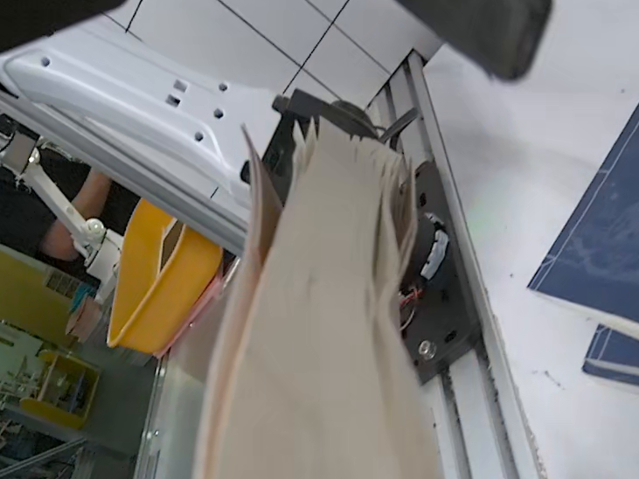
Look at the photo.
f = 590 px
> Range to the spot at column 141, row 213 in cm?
110.5 centimeters
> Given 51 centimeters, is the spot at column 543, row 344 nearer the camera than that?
yes
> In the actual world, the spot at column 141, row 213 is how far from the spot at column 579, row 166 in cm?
88.0 centimeters
